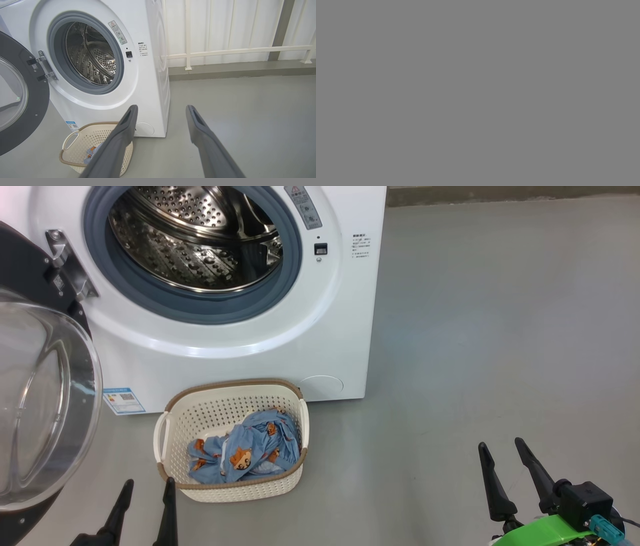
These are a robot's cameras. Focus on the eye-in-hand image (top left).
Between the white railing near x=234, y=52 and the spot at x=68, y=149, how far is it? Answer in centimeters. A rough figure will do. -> ~139 cm
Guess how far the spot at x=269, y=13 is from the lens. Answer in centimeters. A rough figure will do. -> Depth: 96 cm.
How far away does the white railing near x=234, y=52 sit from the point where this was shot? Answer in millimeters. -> I'd estimate 1116 mm.
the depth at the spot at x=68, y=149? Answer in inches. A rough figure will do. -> 21 in or so.
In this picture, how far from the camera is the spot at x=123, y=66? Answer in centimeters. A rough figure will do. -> About 48 cm from the camera.
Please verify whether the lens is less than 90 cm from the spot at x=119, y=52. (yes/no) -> Yes.
